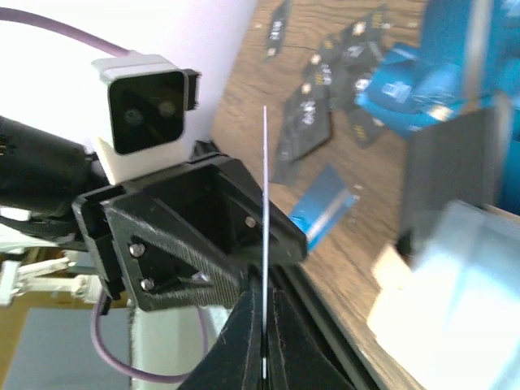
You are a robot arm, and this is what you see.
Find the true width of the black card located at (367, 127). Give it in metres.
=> 0.02 metres
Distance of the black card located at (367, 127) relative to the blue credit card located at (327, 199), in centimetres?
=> 7 centimetres
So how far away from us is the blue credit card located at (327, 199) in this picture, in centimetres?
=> 28 centimetres
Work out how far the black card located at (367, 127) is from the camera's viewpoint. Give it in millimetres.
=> 253 millimetres
